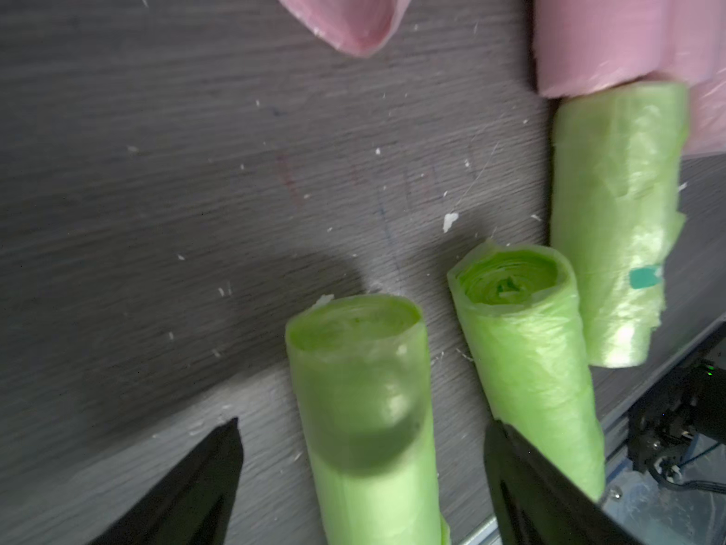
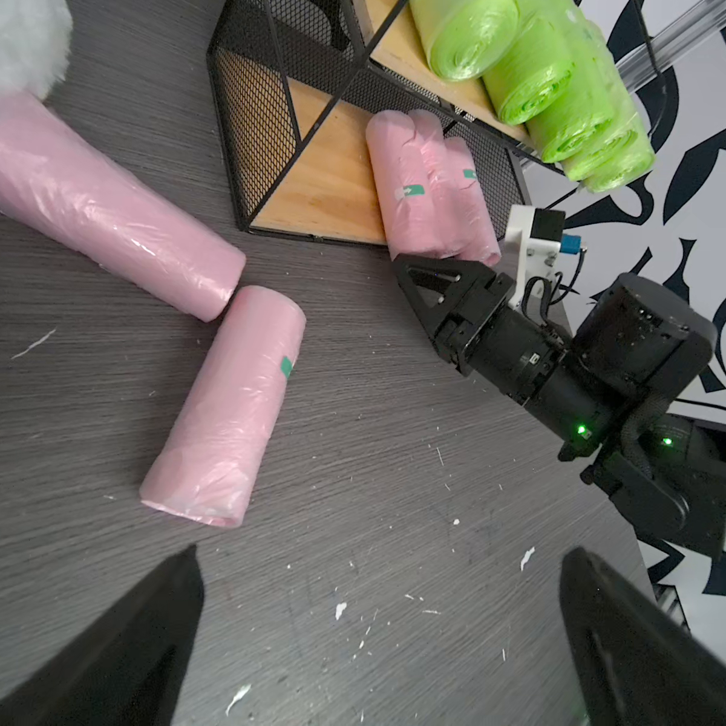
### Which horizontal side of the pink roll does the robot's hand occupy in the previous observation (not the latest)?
left

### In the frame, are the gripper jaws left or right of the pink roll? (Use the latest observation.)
right

